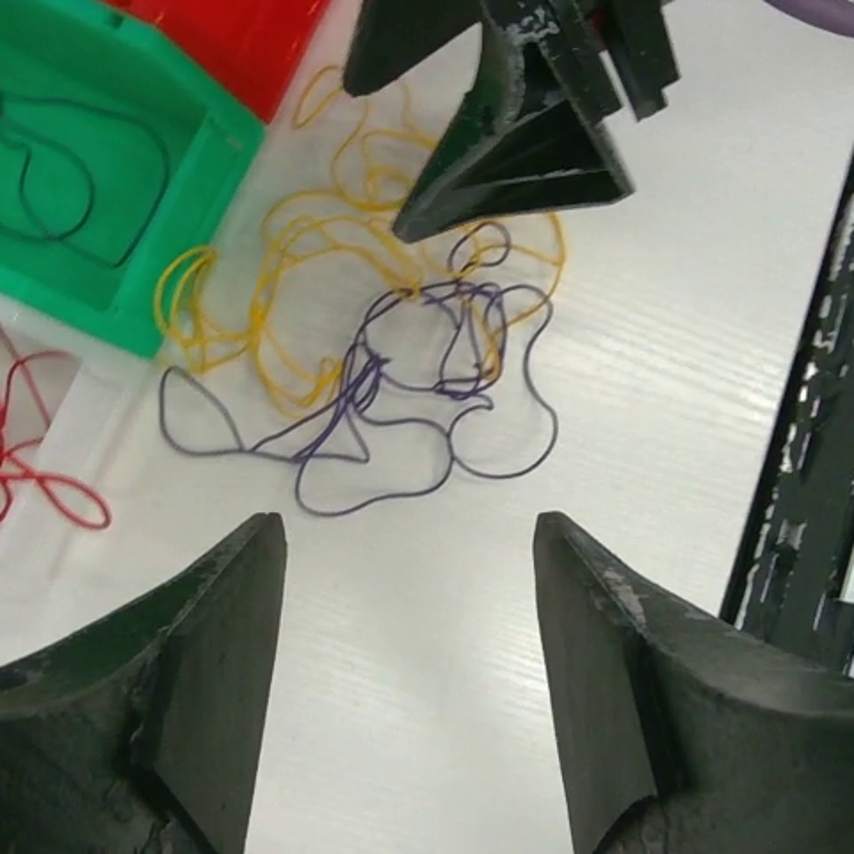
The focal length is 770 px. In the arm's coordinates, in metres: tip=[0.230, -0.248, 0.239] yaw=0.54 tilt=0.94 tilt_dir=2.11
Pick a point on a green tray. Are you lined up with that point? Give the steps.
Green tray: pixel (4, 128)
Spot straight below the gripper: (413, 496)
Offset right in the image ≈ -0.197 m
Offset up in the image ≈ 0.177 m
Image right, in the arm's axes = (cos(yaw), sin(yaw)) = (cos(0.54), sin(0.54)) = (0.858, 0.514)
Image up, in the arm's axes = (-sin(yaw), cos(yaw)) = (-0.514, 0.858)
Move = offset right × image right + offset up × image up = -0.197 × (0.858, 0.514) + 0.177 × (-0.514, 0.858) = (-0.260, 0.051) m
Goal = tip + move = (0.230, -0.248) + (-0.260, 0.051) = (-0.030, -0.197) m
Distance to move = √((-0.260)² + 0.051²) = 0.265 m
Lined up (within 0.02 m)? 0.265 ≥ 0.02, so no
